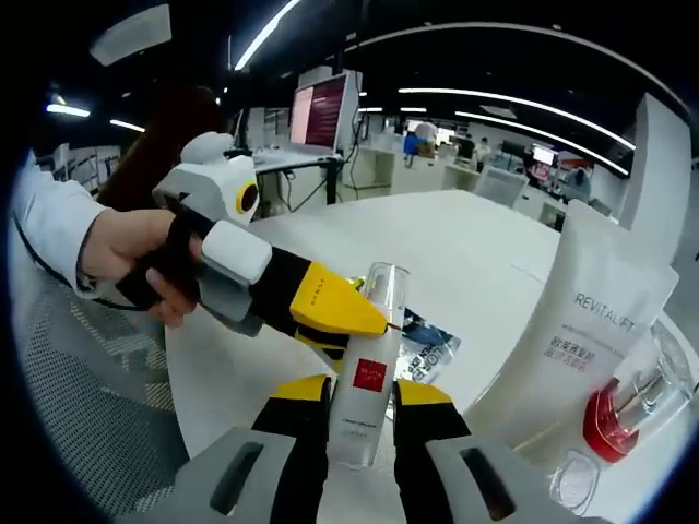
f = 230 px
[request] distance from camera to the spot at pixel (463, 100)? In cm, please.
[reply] Depth: 380.6 cm.
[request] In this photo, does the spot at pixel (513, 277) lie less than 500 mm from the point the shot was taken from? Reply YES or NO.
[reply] YES
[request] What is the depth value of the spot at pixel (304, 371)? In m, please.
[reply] Roughly 0.200 m from the viewpoint.
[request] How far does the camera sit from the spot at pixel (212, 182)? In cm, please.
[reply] Around 11.1 cm.
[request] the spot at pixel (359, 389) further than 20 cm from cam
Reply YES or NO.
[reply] NO
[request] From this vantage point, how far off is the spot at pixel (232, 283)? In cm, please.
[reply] Approximately 9.6 cm.
